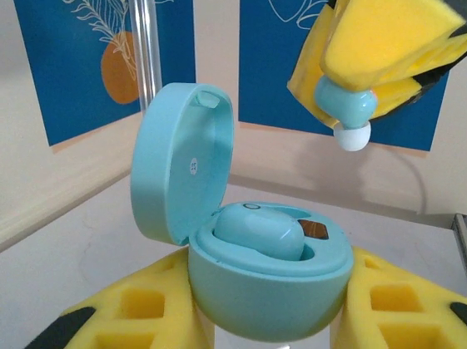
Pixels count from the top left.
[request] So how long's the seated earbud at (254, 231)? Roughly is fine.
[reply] 2 centimetres
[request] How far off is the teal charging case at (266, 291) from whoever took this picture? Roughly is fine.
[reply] 7 centimetres
